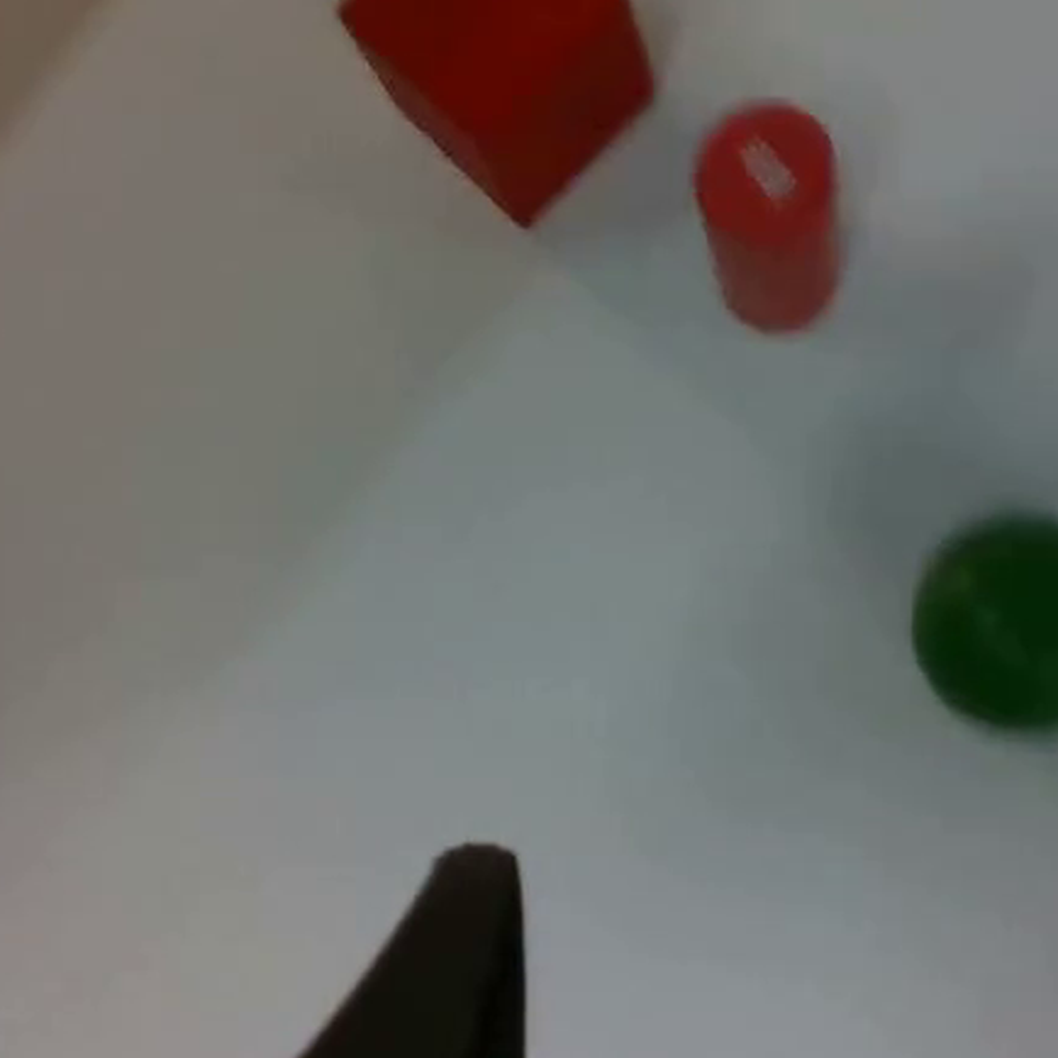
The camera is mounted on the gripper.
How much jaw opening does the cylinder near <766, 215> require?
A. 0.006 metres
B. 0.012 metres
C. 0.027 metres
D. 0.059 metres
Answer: C. 0.027 metres
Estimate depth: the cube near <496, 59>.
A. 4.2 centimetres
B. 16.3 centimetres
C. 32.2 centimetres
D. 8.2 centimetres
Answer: C. 32.2 centimetres
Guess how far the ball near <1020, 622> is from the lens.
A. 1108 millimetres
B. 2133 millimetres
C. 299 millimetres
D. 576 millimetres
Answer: C. 299 millimetres
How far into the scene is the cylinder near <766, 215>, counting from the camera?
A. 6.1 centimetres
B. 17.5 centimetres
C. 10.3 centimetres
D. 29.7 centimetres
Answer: D. 29.7 centimetres
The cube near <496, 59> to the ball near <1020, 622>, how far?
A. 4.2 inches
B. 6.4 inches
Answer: B. 6.4 inches
